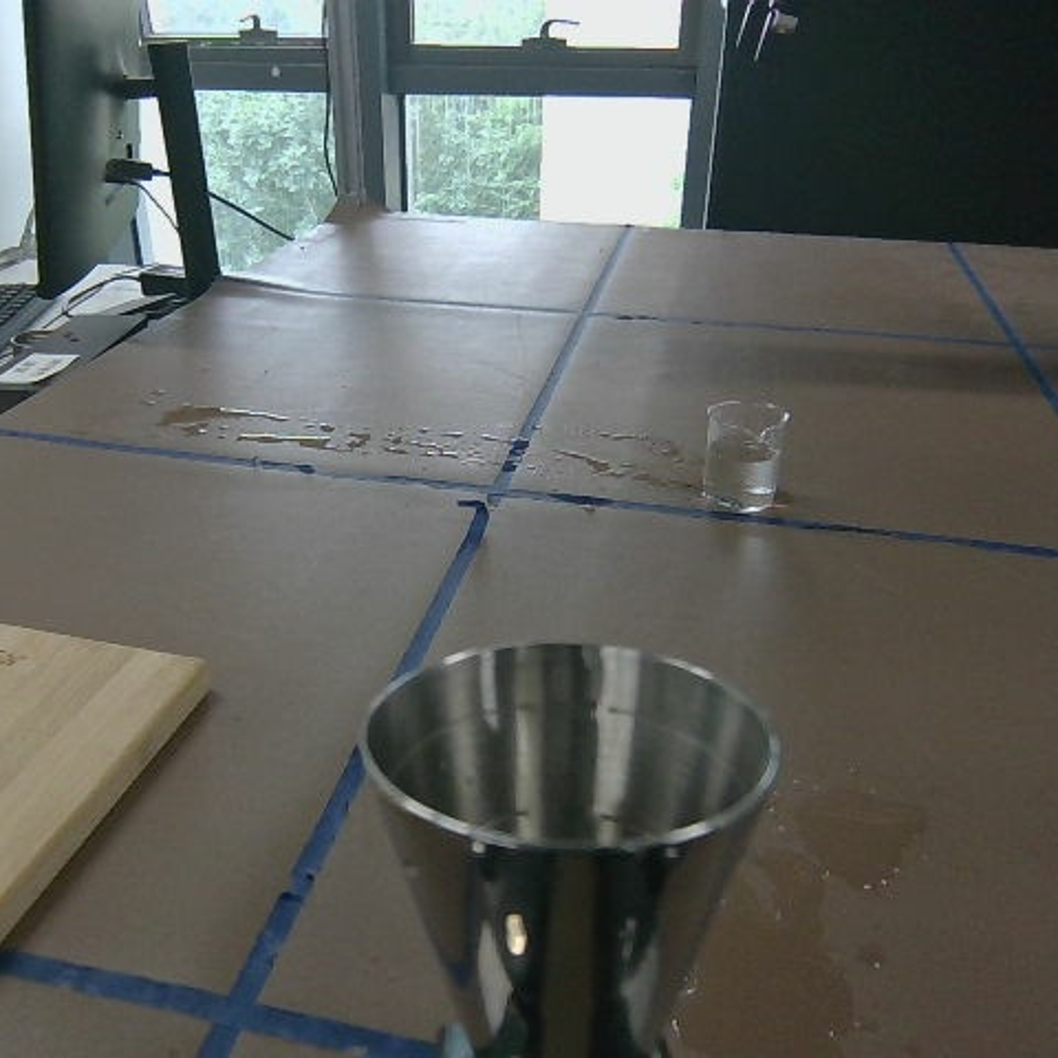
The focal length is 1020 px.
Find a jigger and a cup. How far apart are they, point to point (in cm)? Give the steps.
Jigger: at (591, 880), depth ≈ 18.7 cm
Cup: at (737, 474), depth ≈ 66.1 cm
Difference across the image ≈ 17.8 cm
Depth difference = 66.1 - 18.7 = 47.4 cm
Total distance = √(difference across the image² + depth difference²) = √(17.8² + 47.4²) = 50.6 cm
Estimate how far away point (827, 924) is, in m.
0.374
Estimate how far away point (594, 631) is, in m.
0.537
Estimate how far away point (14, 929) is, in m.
0.369
